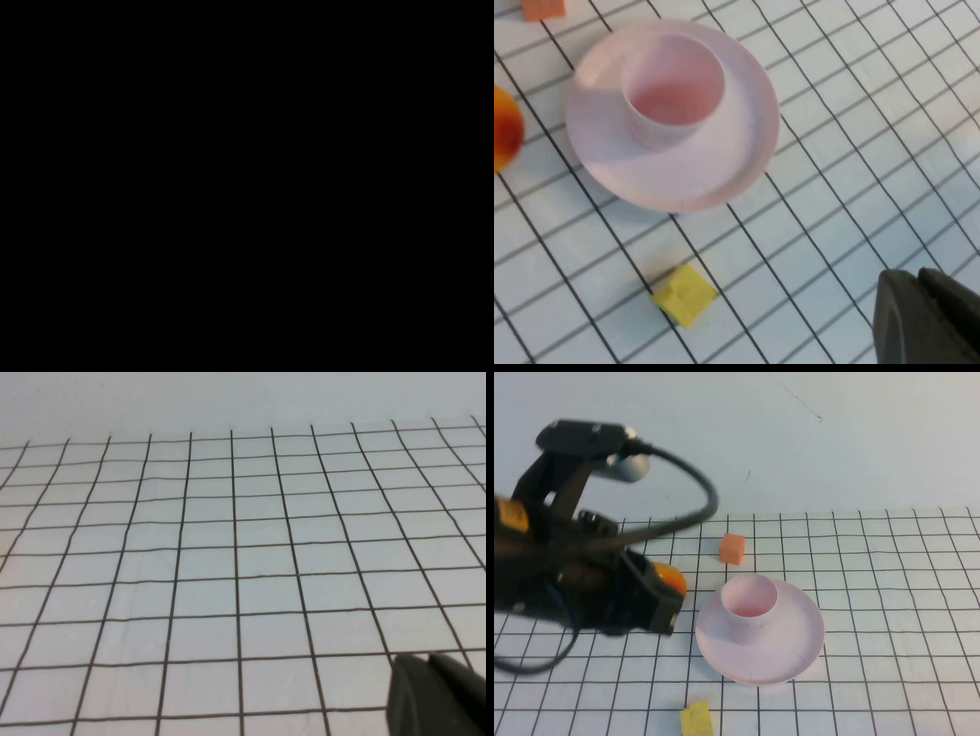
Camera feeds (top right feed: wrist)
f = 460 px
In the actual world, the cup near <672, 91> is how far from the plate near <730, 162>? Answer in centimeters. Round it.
8
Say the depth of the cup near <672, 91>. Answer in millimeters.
405
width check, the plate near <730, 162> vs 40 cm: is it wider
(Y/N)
N
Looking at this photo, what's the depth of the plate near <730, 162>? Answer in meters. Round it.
0.42
